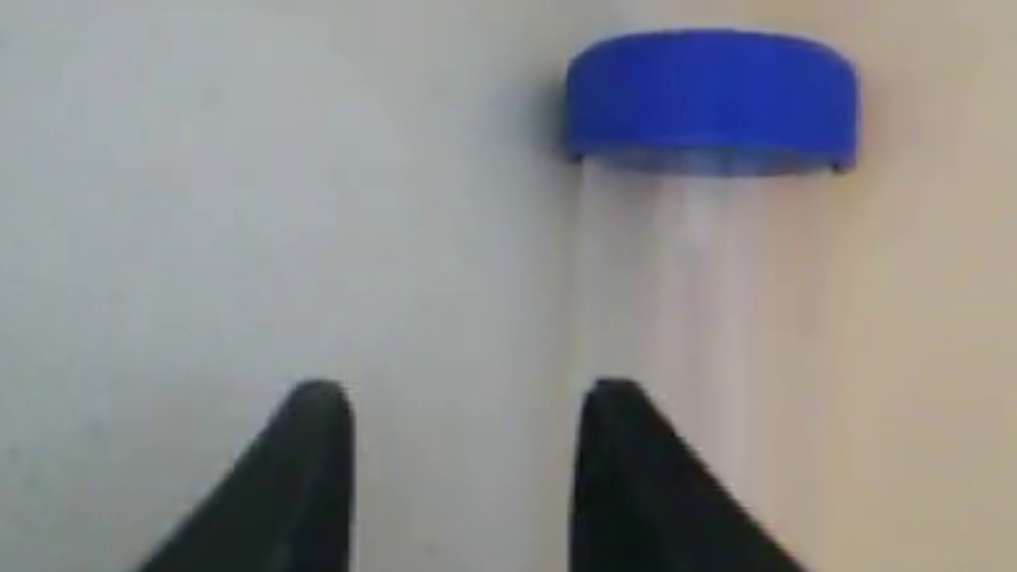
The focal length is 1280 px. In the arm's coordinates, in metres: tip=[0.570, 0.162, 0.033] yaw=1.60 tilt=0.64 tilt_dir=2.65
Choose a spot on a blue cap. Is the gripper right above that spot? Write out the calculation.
Blue cap: pixel (667, 102)
Going straight down, the gripper lands at: (392, 453)
Offset right in the image ≈ 0.024 m
Offset up in the image ≈ 0.038 m
Image right, in the arm's axes = (cos(yaw), sin(yaw)) = (cos(1.60), sin(1.60)) = (-0.029, 1.000)
Image up, in the arm's axes = (-sin(yaw), cos(yaw)) = (-1.000, -0.029)
Move = offset right × image right + offset up × image up = 0.024 × (-0.029, 1.000) + 0.038 × (-1.000, -0.029) = (-0.039, 0.023) m
New position = tip + move = (0.570, 0.162) + (-0.039, 0.023) = (0.531, 0.185) m
Length of the move = √((-0.039)² + 0.023²) = 0.045 m
Lined up (within 0.02 m)? 0.045 ≥ 0.02, so no
